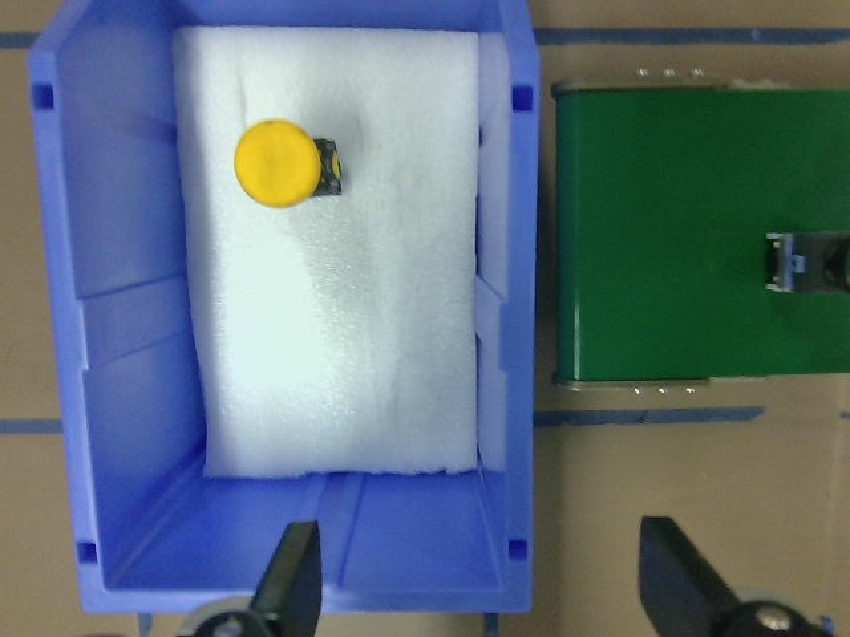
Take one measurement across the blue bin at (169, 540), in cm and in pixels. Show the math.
True size ≈ 19.8 cm
Edge pixels: (53, 306), (533, 306)
Size in the image = 533 - 53 = 480 px
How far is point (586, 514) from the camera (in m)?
0.42
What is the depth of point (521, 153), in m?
0.25
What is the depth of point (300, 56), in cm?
34.3
